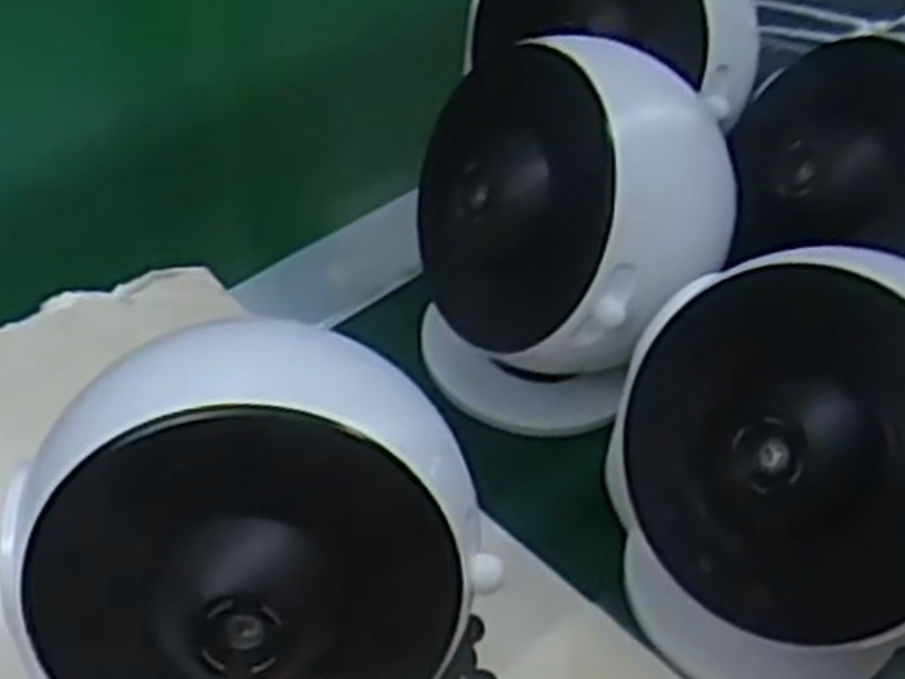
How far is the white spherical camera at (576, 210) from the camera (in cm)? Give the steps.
Endpoints: (571, 33), (571, 435)
Physical span ≈ 13.4 cm
Span in the image = 435 − 33 = 402 px
Focal length ≈ 1190 px
Depth = focal length × physical span ÷ span in the image = 1190 × 13.4 ÷ 402 = 39.7 cm
